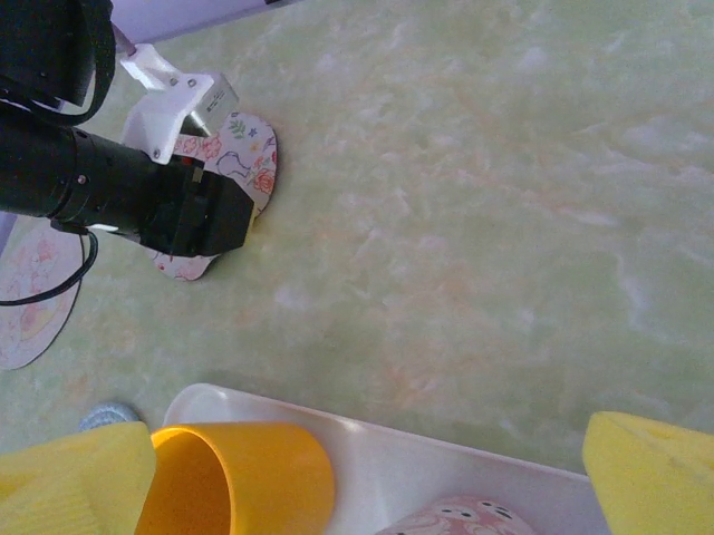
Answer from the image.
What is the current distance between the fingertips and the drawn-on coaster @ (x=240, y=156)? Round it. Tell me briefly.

Distance from the fingertips to the drawn-on coaster @ (x=240, y=156): 37 centimetres.

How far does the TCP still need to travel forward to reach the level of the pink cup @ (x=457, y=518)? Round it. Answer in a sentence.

Counting only the direction the gripper points, the pink cup @ (x=457, y=518) is ahead of the jaw tips by 5 centimetres.

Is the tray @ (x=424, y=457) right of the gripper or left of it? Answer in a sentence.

The tray @ (x=424, y=457) lies to the gripper's right.

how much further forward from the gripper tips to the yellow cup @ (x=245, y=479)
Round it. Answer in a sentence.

Looking down the gripper's axis, the fingertips are behind the yellow cup @ (x=245, y=479) by 7 centimetres.

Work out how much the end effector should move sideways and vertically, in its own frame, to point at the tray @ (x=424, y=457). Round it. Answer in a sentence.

To center the tray @ (x=424, y=457) on the tool axis, the gripper moves 4 centimetres to the right and 13 centimetres down.

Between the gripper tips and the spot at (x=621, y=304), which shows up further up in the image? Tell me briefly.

The spot at (x=621, y=304) is further up in the image.

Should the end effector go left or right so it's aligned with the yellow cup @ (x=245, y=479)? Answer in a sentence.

The yellow cup @ (x=245, y=479) is positioned to the gripper's left.

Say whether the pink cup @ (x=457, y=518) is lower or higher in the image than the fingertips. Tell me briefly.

The pink cup @ (x=457, y=518) is lower in the image.

